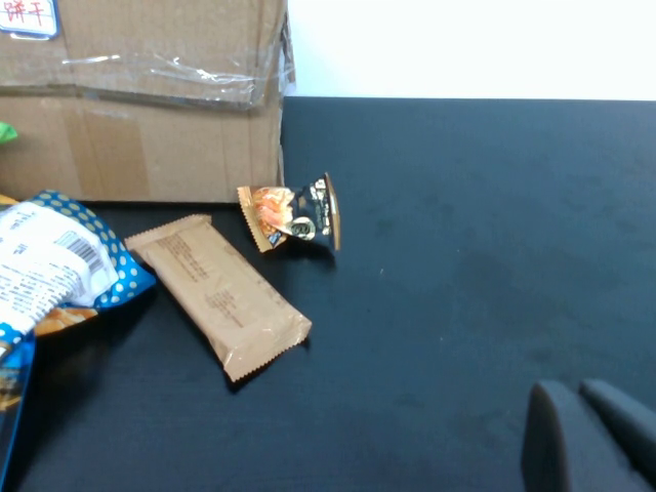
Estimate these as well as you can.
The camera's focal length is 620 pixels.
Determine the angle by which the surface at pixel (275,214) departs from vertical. Roughly 60 deg
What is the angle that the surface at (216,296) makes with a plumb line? Roughly 89 deg
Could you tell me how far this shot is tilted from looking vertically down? Roughly 50 deg
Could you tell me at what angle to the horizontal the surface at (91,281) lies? Roughly 76 deg
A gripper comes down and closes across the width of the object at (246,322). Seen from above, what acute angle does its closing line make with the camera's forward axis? Roughly 52 deg
